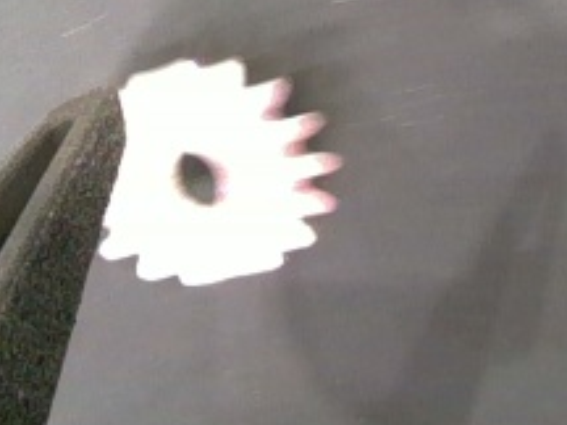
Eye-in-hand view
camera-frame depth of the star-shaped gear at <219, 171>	18.0cm.
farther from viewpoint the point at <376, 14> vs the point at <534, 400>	The point at <534, 400>.
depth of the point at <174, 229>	18.6cm.
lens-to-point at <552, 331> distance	22.5cm.
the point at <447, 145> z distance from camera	20.3cm.
